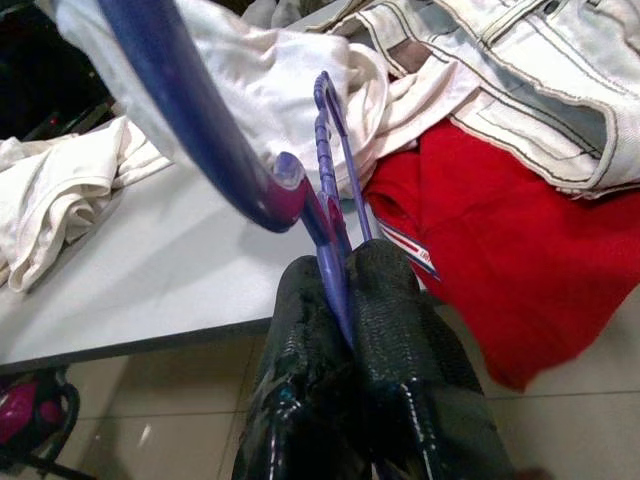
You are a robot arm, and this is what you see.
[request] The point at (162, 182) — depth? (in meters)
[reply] Roughly 0.407 meters.
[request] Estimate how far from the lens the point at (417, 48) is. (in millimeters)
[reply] Roughly 299 millimeters.
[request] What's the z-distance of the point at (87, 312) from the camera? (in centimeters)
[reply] Roughly 31.1 centimeters.
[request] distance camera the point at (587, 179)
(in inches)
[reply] Roughly 6.8 inches.
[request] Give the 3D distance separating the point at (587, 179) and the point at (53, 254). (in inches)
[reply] Roughly 17.5 inches.
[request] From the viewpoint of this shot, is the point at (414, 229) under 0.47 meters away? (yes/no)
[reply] Yes.
